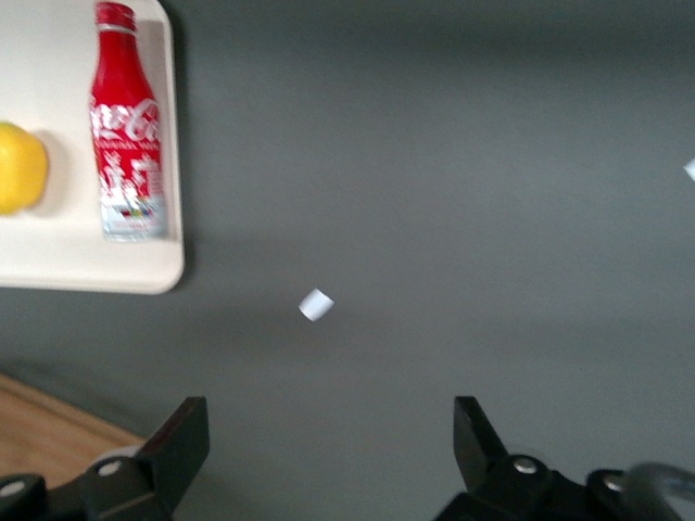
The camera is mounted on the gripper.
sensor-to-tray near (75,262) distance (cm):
41.0
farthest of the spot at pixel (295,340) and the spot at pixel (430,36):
spot at pixel (295,340)
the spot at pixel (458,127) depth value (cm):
37.2
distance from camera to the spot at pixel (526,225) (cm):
38.9
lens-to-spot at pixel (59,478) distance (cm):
37.3
